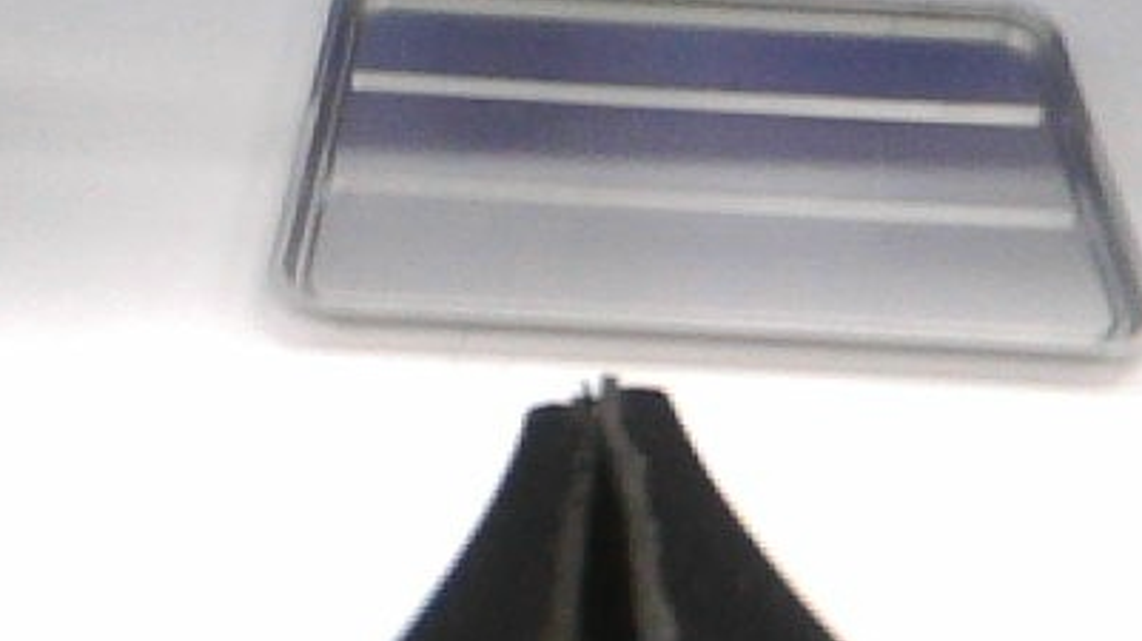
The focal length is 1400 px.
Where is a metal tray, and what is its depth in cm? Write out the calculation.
Pixel: (573, 158)
Edges: (302, 144), (1110, 183)
Apparent size = √((1110 - 302)² + (183 - 144)²) = 809 px
Actual size ≈ 23.6 cm
Depth = focal length × actual size / apparent size = 1400 × 23.6 / 809 = 40.8 cm
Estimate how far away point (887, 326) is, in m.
0.377
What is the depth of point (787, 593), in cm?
8.3
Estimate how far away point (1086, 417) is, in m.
0.363
